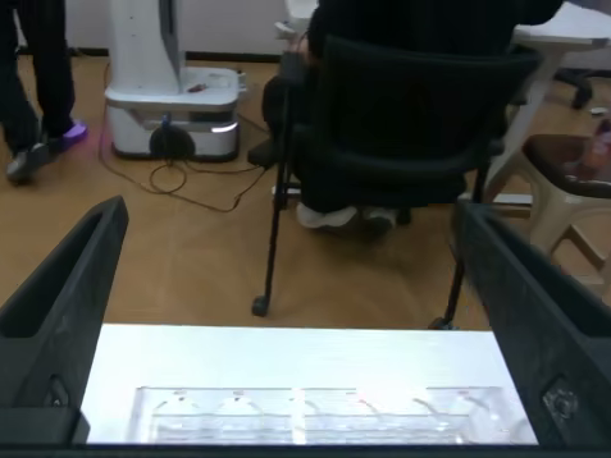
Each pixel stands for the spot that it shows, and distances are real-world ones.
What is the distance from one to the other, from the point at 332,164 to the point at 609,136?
0.752 metres

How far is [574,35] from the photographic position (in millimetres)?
1354

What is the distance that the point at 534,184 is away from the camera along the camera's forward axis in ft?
4.128

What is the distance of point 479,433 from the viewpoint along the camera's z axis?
333mm

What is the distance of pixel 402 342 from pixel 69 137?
190.0 cm

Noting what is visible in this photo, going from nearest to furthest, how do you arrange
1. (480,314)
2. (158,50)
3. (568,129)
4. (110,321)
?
(110,321)
(480,314)
(158,50)
(568,129)

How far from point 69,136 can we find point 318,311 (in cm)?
140.3

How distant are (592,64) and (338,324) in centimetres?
311.9

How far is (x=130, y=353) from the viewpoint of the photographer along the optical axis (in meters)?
0.333

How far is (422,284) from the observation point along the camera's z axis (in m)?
1.445

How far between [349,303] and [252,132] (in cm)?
117.9

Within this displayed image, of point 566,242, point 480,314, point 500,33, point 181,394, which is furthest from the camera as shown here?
point 566,242

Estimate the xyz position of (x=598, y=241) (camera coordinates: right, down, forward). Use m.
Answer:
(1.131, 0.047, 1.740)

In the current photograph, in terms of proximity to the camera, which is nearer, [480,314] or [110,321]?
[110,321]

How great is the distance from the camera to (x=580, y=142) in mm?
1310

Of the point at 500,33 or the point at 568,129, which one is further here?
the point at 568,129

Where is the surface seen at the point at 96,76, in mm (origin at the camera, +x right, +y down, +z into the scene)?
(-1302, -958, 2433)

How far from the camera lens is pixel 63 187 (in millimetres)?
1581

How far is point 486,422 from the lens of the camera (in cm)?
34.0

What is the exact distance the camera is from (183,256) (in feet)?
4.567

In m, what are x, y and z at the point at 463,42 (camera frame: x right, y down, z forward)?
(0.315, -0.377, 0.872)

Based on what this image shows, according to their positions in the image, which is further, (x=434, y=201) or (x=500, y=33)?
(x=434, y=201)

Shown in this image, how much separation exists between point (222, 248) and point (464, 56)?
946 millimetres
